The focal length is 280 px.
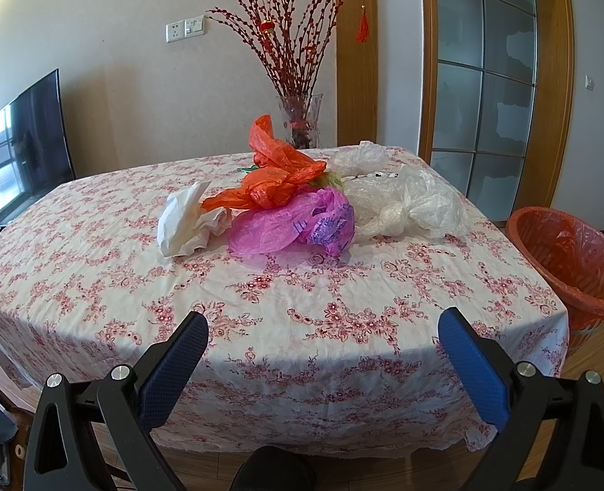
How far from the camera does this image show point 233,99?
0.97 meters

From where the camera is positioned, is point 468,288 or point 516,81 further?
point 516,81

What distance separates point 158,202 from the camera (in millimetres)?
467

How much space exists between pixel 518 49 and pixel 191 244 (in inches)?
76.38

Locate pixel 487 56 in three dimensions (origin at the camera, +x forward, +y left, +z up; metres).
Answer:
(1.024, -1.019, 1.063)

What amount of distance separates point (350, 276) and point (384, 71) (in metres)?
0.99

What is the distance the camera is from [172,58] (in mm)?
849

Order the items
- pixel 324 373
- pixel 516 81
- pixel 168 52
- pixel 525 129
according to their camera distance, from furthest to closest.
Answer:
pixel 525 129
pixel 516 81
pixel 168 52
pixel 324 373

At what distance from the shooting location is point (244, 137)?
1.06 meters

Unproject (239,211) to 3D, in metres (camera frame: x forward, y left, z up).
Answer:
(0.392, 0.091, 0.048)

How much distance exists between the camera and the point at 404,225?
322 mm

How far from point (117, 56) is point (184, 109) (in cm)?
45.8

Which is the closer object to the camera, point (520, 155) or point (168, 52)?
point (168, 52)

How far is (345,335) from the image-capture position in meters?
0.22

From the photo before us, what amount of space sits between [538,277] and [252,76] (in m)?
1.08

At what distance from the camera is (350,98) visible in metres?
0.96

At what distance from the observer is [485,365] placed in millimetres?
66

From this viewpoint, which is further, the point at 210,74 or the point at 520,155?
the point at 520,155

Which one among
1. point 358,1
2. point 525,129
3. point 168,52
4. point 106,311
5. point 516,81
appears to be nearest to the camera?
point 106,311

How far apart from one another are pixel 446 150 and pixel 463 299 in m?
1.45

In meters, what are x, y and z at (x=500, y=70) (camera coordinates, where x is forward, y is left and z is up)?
(1.062, -1.132, 1.011)

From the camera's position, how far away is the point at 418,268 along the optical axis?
279 millimetres

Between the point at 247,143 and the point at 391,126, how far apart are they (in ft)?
1.97
